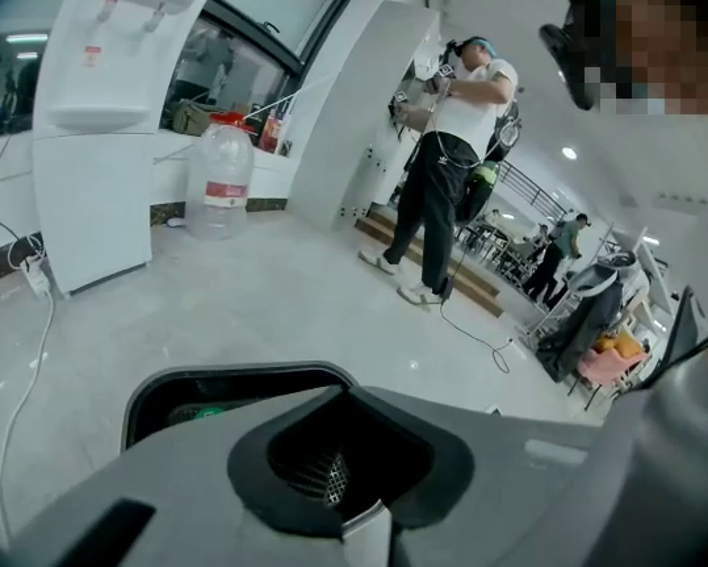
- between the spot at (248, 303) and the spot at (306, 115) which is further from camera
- the spot at (306, 115)
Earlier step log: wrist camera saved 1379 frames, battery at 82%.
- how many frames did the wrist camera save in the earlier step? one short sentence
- The wrist camera saved 1379 frames.
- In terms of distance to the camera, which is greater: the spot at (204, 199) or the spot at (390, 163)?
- the spot at (390, 163)
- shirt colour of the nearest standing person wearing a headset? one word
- White
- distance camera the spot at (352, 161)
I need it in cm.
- 123.5 centimeters
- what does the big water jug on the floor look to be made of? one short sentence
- It looks like clear plastic.
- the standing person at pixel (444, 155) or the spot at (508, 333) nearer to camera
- the standing person at pixel (444, 155)
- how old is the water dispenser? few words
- Can't tell from the photo.
